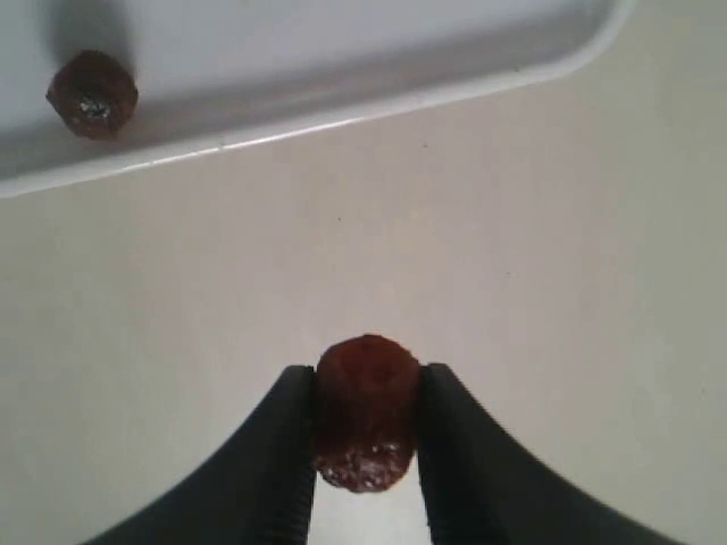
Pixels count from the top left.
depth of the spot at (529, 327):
10.1 inches
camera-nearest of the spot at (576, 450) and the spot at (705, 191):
the spot at (705, 191)
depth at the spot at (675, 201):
9.2 inches
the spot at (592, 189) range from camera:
8.9 inches
